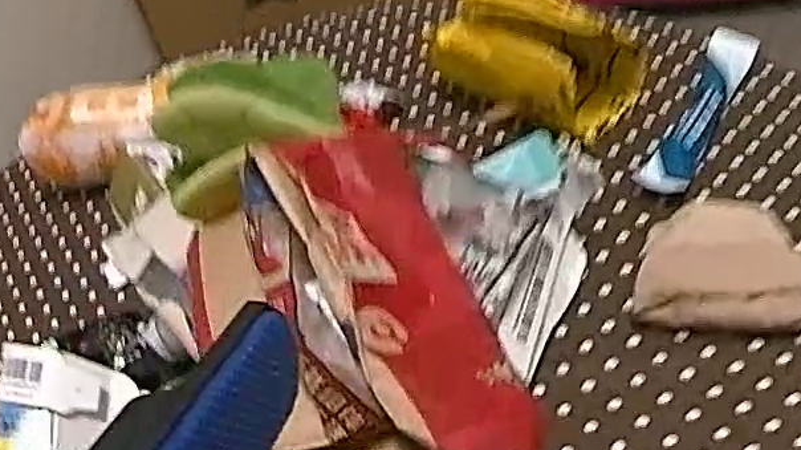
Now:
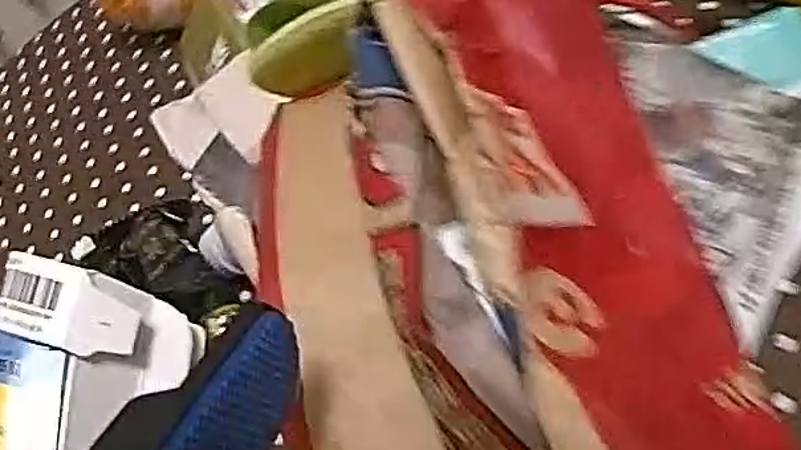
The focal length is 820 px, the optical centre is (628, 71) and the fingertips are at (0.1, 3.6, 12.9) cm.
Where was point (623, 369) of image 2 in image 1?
[423, 361]
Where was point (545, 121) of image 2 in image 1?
[366, 220]
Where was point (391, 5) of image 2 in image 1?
[264, 153]
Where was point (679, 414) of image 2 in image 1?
[462, 387]
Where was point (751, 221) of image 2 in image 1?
[513, 279]
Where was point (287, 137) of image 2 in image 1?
[204, 248]
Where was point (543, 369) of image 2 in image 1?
[371, 359]
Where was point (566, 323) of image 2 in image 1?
[384, 336]
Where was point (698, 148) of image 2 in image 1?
[473, 233]
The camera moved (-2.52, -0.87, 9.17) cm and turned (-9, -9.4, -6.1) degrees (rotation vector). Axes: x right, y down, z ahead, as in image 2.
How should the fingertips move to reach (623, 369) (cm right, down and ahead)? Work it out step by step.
Same point in image 1: (423, 361)
Lens distortion: too large to triangulate
Estimated depth ≈ 12.0 cm
Right of the camera ≈ -0.1 cm
Down from the camera ≈ 4.6 cm
Offset = (right, down, depth) − fingertips = (-0.1, 4.6, 12.0) − (0.1, 3.6, 12.9) = (-0.2, 1.0, -0.9) cm
If I closed now, would that point be between the fingertips? yes
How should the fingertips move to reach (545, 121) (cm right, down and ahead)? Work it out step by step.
Same point in image 1: (366, 220)
Lens distortion: too large to triangulate
Estimated depth ≈ 14.5 cm
Right of the camera = (x − centre x) × depth / focal length = (545 − 628) × 14.5 / 820 = -1.5 cm
Down from the camera = (y − centre y) × depth / focal length = (121 − 71) × 14.5 / 820 = 0.9 cm
Offset = (right, down, depth) − fingertips = (-1.5, 0.9, 14.5) − (0.1, 3.6, 12.9) = (-1.6, -2.7, 1.6) cm
If I closed now, would that point be between the fingertips? no
